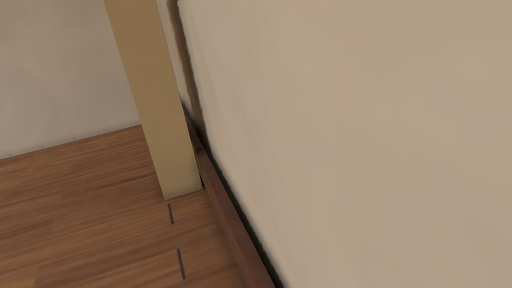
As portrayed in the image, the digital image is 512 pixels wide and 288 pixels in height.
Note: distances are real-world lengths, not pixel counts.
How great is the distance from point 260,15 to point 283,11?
0.224 ft

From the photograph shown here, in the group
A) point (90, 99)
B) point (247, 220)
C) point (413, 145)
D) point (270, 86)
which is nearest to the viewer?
point (413, 145)

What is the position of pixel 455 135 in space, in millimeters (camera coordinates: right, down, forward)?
(97, -4, 177)

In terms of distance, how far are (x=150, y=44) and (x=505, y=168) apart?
99.6 centimetres

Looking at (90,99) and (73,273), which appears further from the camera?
(90,99)

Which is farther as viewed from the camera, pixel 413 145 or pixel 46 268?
pixel 46 268

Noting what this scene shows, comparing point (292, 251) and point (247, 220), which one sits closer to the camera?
point (292, 251)

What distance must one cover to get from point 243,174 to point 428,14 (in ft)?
2.013

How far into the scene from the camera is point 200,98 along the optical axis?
3.678 feet

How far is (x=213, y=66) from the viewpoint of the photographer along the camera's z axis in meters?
0.758

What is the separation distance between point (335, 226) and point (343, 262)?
0.126 ft

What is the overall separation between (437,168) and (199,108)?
1.074 metres

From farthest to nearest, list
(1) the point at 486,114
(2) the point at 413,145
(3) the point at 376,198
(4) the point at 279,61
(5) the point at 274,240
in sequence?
(5) the point at 274,240, (4) the point at 279,61, (3) the point at 376,198, (2) the point at 413,145, (1) the point at 486,114

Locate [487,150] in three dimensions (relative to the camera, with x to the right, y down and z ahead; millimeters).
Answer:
(103, 3, 162)

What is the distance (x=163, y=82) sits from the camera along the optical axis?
3.504ft

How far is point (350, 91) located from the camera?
0.260 meters

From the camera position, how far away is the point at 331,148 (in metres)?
0.317

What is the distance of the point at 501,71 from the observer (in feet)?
0.477

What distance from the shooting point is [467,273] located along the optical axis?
19.6 cm

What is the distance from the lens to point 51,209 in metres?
1.265

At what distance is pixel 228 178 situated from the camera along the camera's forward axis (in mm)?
1004

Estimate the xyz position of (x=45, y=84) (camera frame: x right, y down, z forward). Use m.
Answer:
(-1.002, -0.283, 1.731)

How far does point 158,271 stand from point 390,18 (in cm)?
86.4
